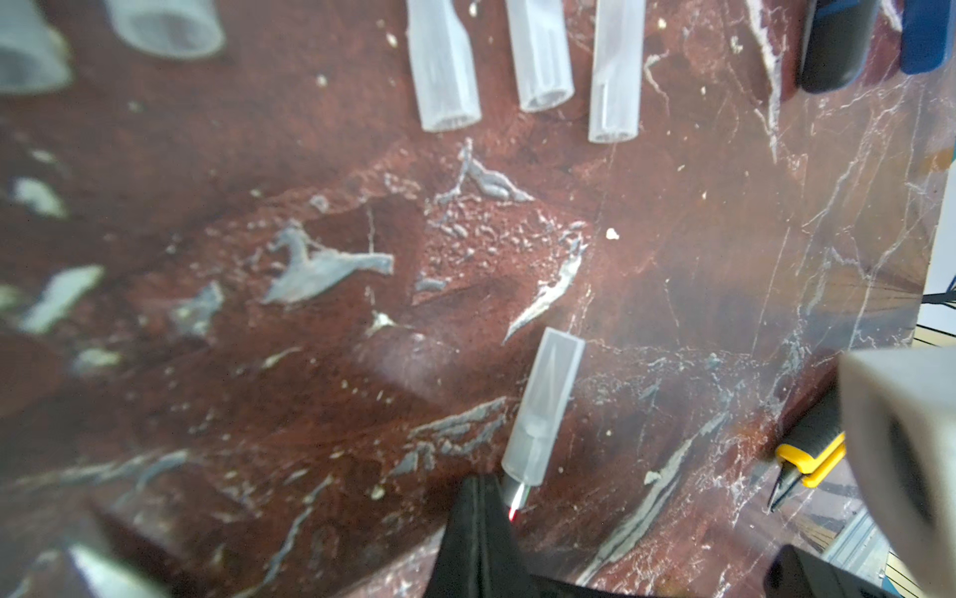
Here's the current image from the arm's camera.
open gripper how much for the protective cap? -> about 1.3 cm
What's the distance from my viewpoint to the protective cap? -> about 9.9 cm
